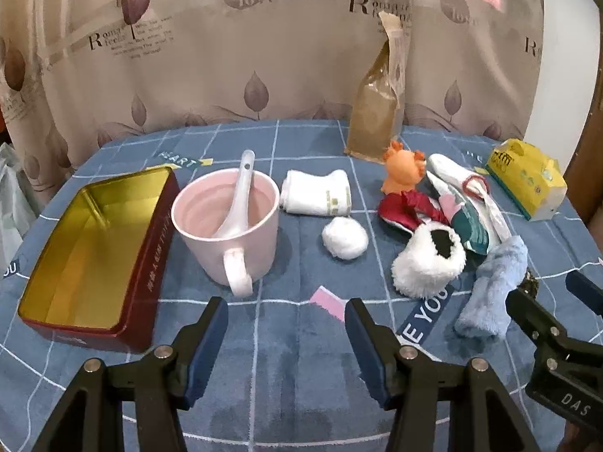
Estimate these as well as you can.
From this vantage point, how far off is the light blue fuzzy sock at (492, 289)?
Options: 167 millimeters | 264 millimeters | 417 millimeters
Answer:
167 millimeters
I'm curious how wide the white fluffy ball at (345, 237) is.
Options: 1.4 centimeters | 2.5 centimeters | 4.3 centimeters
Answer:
4.3 centimeters
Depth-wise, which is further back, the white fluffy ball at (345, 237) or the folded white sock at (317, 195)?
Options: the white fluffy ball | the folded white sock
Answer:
the folded white sock
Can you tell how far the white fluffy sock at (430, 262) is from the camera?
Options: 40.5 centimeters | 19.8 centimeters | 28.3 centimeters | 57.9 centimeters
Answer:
19.8 centimeters
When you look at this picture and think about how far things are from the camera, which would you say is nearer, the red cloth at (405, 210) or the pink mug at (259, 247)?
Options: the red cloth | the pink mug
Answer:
the pink mug
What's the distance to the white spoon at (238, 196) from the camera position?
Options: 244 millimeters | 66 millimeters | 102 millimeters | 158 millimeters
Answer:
244 millimeters
